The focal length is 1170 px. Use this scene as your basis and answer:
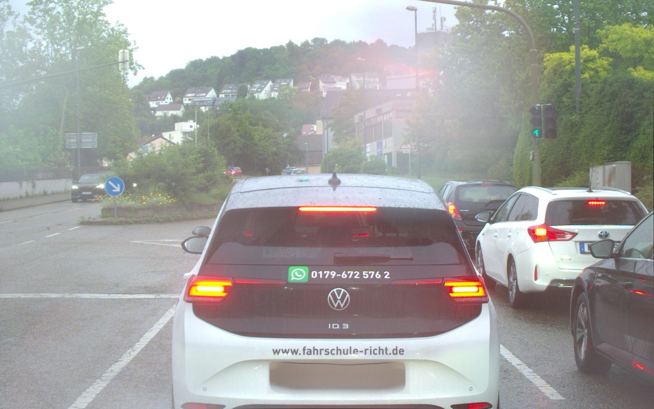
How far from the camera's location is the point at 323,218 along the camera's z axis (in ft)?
19.6

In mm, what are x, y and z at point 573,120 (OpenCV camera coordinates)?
(7042, -2264, 33114)

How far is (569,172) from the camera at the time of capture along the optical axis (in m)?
32.2

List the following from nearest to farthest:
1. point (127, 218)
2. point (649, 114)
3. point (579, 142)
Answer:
point (649, 114) < point (579, 142) < point (127, 218)

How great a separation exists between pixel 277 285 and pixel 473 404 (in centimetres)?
114

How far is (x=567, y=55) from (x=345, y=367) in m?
45.3

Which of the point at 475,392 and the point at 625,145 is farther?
the point at 625,145

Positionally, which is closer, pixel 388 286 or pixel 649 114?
pixel 388 286

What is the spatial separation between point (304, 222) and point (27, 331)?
6621 millimetres

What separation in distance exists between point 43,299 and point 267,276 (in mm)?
9503

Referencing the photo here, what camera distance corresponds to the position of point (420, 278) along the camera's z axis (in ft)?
19.3

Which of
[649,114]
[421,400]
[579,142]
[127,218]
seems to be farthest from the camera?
[127,218]

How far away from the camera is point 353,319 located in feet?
18.9

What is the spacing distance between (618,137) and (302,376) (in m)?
24.8

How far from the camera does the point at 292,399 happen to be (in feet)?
18.7

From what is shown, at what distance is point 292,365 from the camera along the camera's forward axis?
571 centimetres

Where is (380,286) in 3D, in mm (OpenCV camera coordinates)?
(278, 428, 5824)

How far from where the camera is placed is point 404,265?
577 cm

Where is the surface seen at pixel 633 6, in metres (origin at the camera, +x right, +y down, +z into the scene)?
(15.46, -9.65, 58.56)

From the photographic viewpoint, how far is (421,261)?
227 inches

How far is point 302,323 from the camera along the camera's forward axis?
5.75m

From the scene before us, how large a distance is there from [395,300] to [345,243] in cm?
37

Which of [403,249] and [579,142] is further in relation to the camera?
[579,142]
